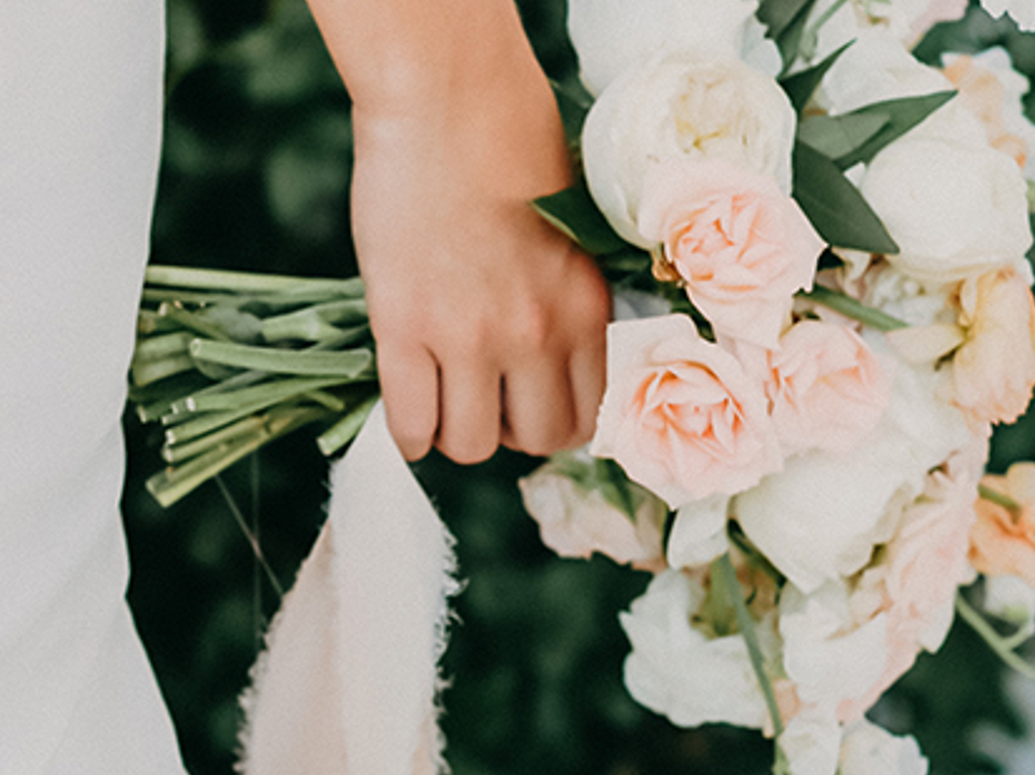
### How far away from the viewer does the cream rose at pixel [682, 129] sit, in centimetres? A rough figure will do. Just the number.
92

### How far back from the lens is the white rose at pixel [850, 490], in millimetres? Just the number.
932

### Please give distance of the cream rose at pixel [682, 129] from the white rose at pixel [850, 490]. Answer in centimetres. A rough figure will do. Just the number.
10

